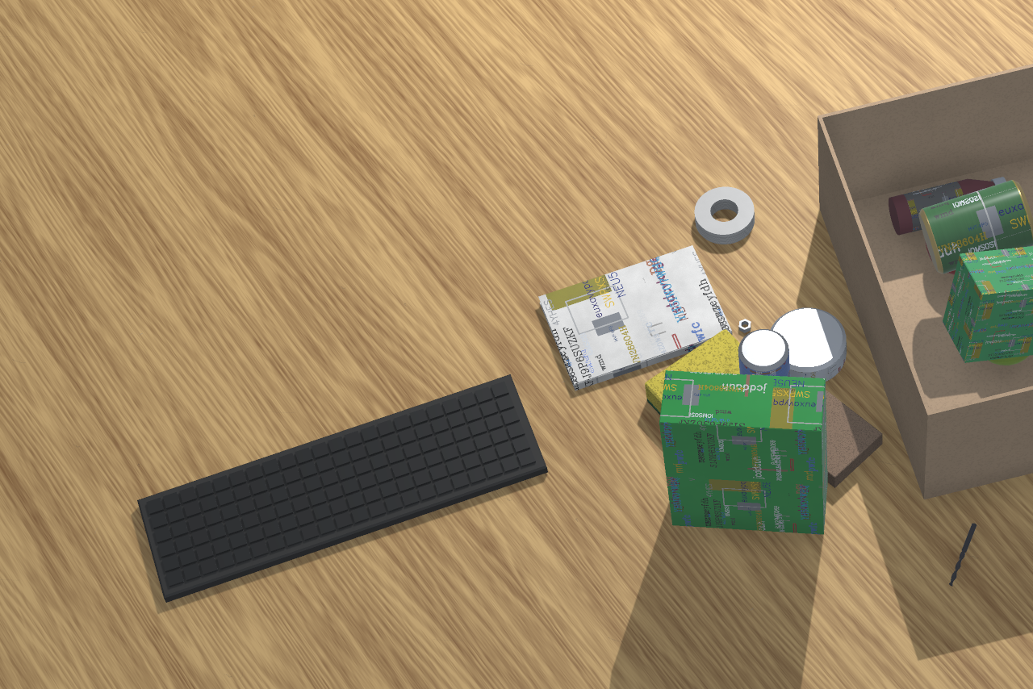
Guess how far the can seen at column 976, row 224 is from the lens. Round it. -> 9 feet
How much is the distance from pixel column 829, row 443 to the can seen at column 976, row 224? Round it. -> 1 foot
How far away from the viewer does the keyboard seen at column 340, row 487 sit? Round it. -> 9 feet
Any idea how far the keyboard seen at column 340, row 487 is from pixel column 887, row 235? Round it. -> 2 feet
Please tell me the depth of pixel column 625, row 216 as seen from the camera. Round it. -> 9 feet
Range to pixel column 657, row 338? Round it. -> 9 feet
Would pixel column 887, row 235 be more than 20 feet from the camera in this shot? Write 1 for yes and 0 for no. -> 0
